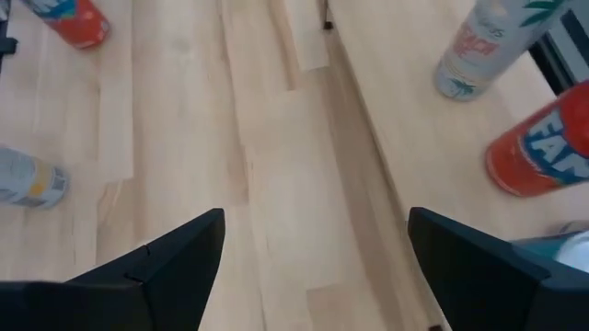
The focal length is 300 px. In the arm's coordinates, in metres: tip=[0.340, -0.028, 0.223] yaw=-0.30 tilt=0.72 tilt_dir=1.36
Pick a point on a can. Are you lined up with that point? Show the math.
Can: pixel (537, 156)
Going straight down, the gripper lands at: (319, 258)
Error right in the picture ~ 0.169 m
Error up in the picture ~ 0.067 m
Picture right, in the arm's axes = (cos(yaw), sin(yaw)) = (cos(-0.30), sin(-0.30)) = (0.955, -0.296)
Picture up, in the arm's axes = (-sin(yaw), cos(yaw)) = (0.296, 0.955)
Move = error right * picture right + error up * picture up = 0.169 * (0.955, -0.296) + 0.067 * (0.296, 0.955) = (0.181, 0.014) m
New position = tip + move = (0.340, -0.028) + (0.181, 0.014) = (0.521, -0.014) m
Distance to move = sqrt(0.181**2 + 0.014**2) = 0.182 m
Lined up (within 0.02 m)? 0.182 >= 0.02, so no
